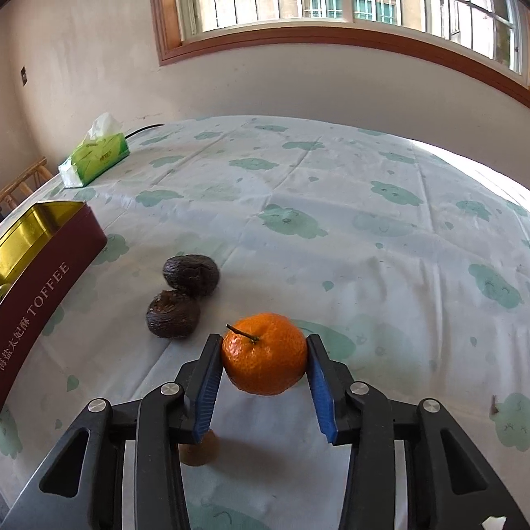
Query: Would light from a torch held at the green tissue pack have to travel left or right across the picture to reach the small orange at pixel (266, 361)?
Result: Right.
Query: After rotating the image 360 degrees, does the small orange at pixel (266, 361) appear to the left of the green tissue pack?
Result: No.
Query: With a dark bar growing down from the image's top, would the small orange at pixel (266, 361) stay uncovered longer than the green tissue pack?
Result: Yes.
